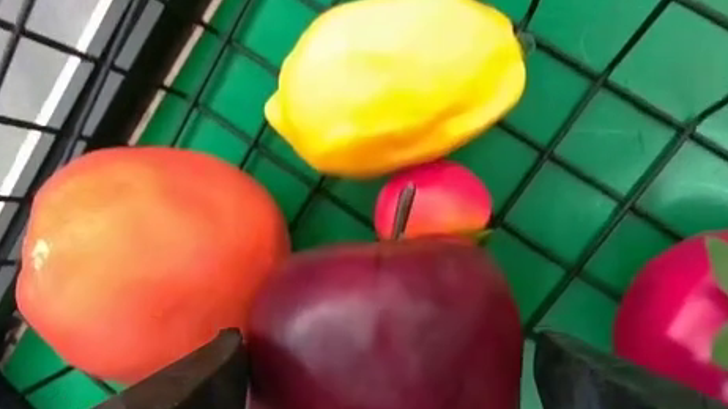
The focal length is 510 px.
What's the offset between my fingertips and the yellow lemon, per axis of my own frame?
0.2 cm to the right, 5.6 cm up, 3.2 cm forward.

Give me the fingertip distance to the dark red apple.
About 2.2 cm.

